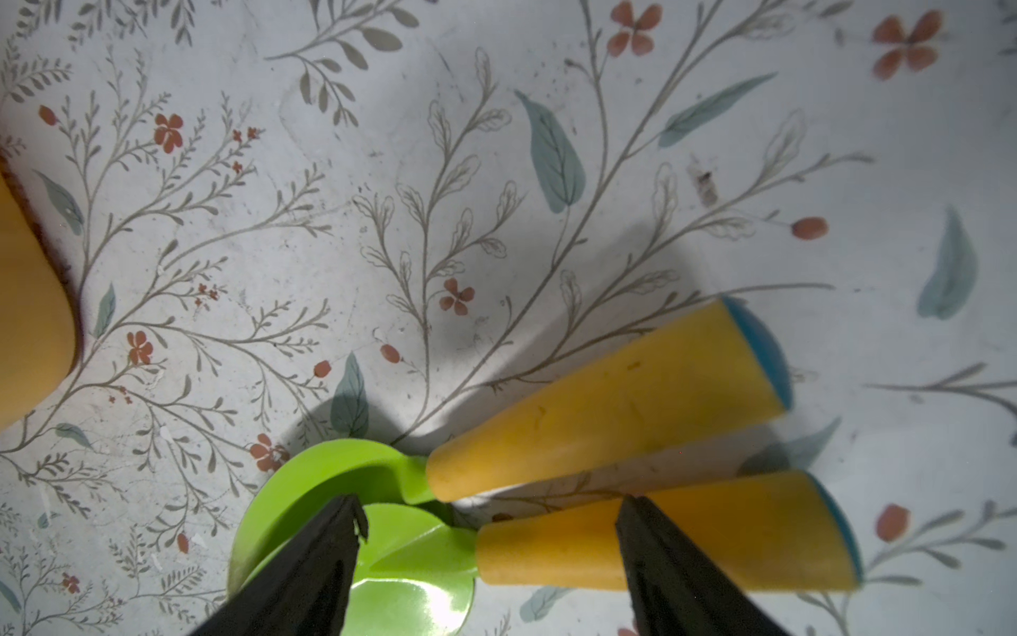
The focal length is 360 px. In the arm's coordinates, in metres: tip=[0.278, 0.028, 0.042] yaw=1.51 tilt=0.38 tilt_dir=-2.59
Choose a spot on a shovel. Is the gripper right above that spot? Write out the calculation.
Shovel: pixel (694, 382)
Going straight down, the gripper lands at: (504, 485)
Error right in the image ≈ 0.044 m
Error up in the image ≈ 0.040 m
Image right, in the arm's axes = (cos(yaw), sin(yaw)) = (cos(1.51), sin(1.51)) = (0.061, 0.998)
Image up, in the arm's axes = (-sin(yaw), cos(yaw)) = (-0.998, 0.061)
Move = error right × image right + error up × image up = 0.044 × (0.061, 0.998) + 0.040 × (-0.998, 0.061) = (-0.037, 0.046) m
Target = tip + move = (0.278, 0.028) + (-0.037, 0.046) = (0.241, 0.074) m
Length of the move = √((-0.037)² + 0.046²) = 0.059 m
Lined up (within 0.02 m)? 0.059 ≥ 0.02, so no
